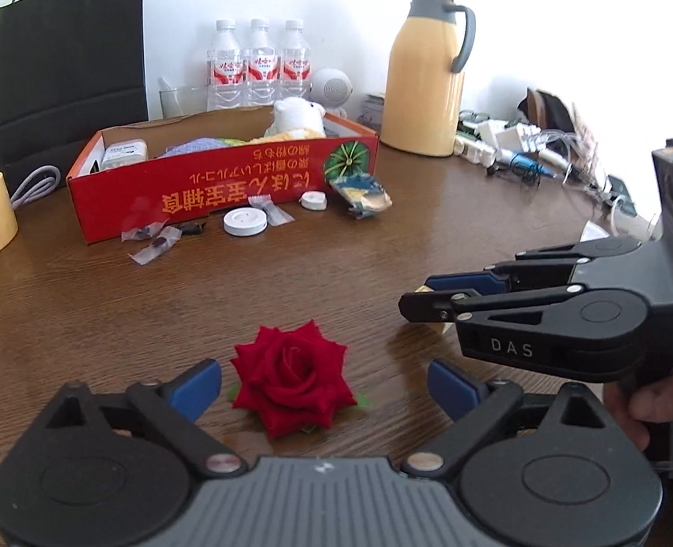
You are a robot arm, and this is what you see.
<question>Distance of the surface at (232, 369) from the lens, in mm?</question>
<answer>187</answer>
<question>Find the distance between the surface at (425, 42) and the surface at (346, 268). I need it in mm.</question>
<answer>449</answer>
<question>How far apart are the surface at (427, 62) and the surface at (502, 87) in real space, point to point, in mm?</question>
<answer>548</answer>
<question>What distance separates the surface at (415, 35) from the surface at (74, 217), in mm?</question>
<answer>577</answer>
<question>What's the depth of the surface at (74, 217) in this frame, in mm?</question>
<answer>318</answer>
